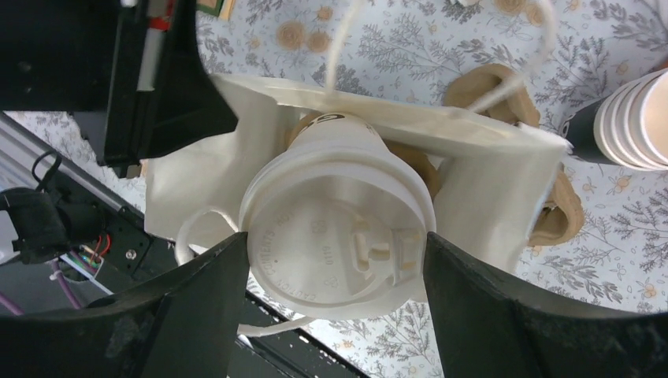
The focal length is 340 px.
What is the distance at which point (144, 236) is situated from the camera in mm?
504

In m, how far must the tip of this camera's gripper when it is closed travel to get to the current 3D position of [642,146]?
0.297

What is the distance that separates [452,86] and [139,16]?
35.4 centimetres

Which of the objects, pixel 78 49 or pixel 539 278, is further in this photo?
pixel 539 278

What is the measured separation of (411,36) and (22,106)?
421mm

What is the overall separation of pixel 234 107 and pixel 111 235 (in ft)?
1.343

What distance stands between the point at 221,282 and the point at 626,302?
53.1cm

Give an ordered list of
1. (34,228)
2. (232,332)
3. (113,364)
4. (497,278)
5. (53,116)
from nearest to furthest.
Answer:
(113,364) → (497,278) → (232,332) → (34,228) → (53,116)

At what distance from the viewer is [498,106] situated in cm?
41.3

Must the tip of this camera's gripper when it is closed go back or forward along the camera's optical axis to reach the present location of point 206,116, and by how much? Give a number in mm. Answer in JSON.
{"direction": "forward", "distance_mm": 68}

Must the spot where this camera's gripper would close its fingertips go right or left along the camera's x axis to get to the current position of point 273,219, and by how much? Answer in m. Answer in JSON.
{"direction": "left", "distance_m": 0.024}

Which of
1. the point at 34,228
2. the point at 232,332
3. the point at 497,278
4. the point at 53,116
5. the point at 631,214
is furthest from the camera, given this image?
the point at 53,116

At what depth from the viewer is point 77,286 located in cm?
52.9

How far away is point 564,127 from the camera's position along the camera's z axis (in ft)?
1.344

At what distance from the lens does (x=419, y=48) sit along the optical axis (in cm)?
44.6

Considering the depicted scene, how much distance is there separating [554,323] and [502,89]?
1.175 feet

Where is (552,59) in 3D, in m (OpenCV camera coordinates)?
(0.272, -0.169, 0.426)

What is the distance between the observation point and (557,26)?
424 millimetres

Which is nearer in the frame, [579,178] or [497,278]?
[497,278]

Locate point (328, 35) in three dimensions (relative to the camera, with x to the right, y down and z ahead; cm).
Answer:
(-1.1, -21.4, 46.1)

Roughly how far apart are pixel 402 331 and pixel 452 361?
0.394 metres

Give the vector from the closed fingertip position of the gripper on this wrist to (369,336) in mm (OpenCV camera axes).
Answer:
(46, 183, 327)

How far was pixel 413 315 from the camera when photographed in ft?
1.531

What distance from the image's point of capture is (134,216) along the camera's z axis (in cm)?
51.5

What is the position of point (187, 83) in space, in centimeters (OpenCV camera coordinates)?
(-8.3, -6.1, 18.9)

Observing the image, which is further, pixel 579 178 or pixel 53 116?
pixel 53 116

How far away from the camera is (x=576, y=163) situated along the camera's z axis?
16.93 inches
